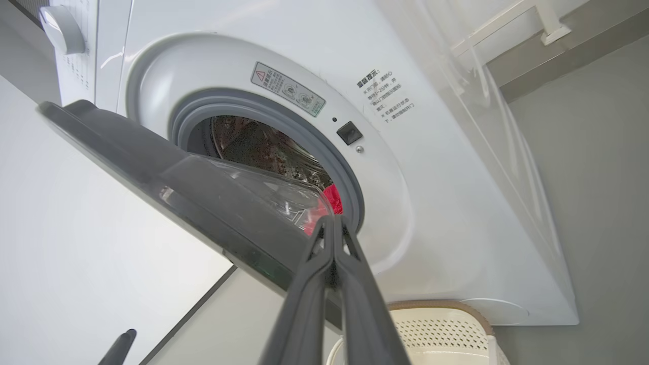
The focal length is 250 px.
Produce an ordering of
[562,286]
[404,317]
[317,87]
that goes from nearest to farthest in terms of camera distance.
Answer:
[317,87]
[562,286]
[404,317]

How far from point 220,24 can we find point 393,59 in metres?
0.156

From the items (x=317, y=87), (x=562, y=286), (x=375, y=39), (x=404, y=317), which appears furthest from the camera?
(x=404, y=317)

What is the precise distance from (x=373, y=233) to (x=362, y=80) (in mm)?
230

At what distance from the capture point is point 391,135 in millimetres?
229

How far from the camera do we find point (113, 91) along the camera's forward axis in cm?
34.2

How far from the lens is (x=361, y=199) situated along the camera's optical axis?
1.058ft

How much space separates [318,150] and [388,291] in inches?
11.50

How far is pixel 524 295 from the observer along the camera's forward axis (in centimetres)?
30.8

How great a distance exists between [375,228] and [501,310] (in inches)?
8.59

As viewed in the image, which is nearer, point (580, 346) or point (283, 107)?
point (283, 107)

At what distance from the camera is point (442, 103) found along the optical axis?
0.641 ft

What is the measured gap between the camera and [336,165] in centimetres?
29.5

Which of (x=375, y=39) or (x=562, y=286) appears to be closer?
(x=375, y=39)

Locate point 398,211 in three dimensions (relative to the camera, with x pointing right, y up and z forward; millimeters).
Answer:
(95, -39, 314)

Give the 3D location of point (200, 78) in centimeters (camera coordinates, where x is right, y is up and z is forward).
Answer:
(-14.1, 11.8, 28.2)

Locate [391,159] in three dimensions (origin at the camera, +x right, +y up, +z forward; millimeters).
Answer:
(72, 23, 264)

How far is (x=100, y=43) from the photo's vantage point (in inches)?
11.60

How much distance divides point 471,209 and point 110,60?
1.530 ft

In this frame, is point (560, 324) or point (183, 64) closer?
point (183, 64)

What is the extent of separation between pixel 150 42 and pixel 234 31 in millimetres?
115

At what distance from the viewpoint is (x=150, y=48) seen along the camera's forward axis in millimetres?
263

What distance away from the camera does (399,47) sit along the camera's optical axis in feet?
0.592
